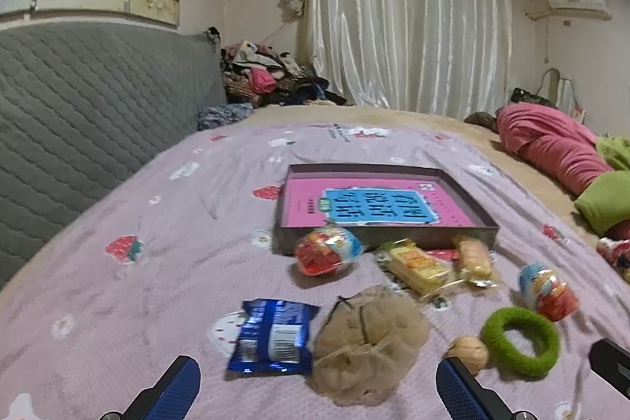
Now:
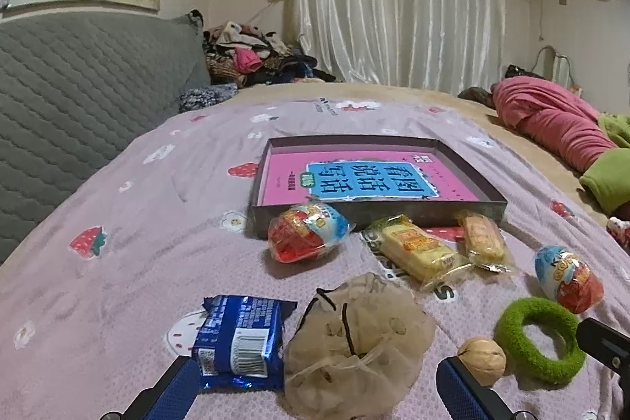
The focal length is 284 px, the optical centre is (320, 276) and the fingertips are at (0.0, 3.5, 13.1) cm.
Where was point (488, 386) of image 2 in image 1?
[473, 375]
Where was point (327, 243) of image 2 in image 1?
[345, 261]
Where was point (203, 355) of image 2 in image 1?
[246, 344]
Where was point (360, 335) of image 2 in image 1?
[372, 330]
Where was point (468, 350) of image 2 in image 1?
[456, 345]
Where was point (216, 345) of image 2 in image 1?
[257, 337]
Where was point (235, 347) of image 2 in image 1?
[273, 339]
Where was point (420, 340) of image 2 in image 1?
[418, 334]
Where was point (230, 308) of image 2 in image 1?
[268, 309]
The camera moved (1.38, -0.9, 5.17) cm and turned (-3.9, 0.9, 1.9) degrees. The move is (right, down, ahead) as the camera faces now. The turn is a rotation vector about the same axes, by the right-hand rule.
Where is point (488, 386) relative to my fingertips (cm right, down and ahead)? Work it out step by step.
Match in image 1: (473, 375)
Lens distortion: too large to triangulate
Estimated depth ≈ 15.1 cm
Right of the camera ≈ 10.9 cm
Down from the camera ≈ 7.1 cm
Offset = (right, down, depth) - fingertips = (10.9, 7.1, 15.1) - (0.0, 3.5, 13.1) = (10.9, 3.6, 2.0) cm
Between the fingers? no
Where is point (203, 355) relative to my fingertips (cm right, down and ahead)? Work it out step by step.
Match in image 1: (246, 344)
Lens distortion: too large to triangulate
Estimated depth ≈ 16.2 cm
Right of the camera ≈ -7.3 cm
Down from the camera ≈ 4.9 cm
Offset = (right, down, depth) - fingertips = (-7.3, 4.9, 16.2) - (0.0, 3.5, 13.1) = (-7.3, 1.4, 3.1) cm
Between the fingers? no
